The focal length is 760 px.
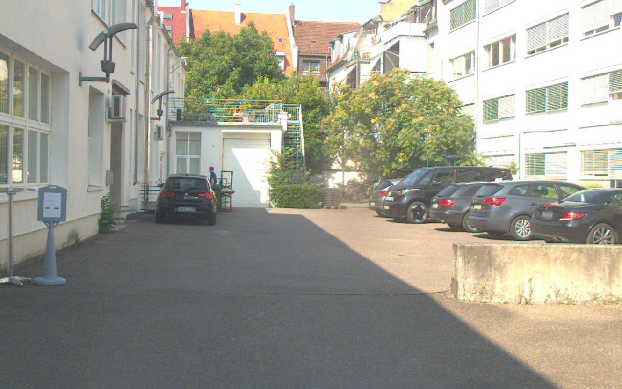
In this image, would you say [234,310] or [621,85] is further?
[621,85]

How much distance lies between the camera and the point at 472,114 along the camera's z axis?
46.2 metres

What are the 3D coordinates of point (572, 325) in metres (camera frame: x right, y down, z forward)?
(2.66, 1.27, 7.96)

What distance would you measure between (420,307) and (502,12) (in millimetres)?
36482

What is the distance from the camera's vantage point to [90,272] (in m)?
10.5

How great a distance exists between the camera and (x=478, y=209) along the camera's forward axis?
65.3 feet

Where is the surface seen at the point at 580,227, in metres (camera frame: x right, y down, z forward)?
(5.55, 0.65, 16.02)

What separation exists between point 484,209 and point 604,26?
55.9ft

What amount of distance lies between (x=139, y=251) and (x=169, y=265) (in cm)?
220

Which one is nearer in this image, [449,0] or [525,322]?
[525,322]

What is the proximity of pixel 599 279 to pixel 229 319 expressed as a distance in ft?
14.7

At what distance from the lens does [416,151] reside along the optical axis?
42169mm

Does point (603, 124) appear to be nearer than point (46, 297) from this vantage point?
No

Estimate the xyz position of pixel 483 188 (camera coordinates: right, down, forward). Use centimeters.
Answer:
(454, -15, 2024)

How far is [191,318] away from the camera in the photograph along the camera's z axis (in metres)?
7.74

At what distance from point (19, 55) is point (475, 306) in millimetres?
7849

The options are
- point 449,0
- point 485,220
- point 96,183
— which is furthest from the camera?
point 449,0

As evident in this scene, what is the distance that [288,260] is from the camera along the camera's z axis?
1336 centimetres

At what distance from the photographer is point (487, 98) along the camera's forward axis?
144ft

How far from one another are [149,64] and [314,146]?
837 inches

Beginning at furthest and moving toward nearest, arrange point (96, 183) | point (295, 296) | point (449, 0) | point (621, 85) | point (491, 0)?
point (449, 0) → point (491, 0) → point (621, 85) → point (96, 183) → point (295, 296)

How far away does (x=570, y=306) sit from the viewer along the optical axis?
30.0ft

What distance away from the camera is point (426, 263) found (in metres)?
13.7
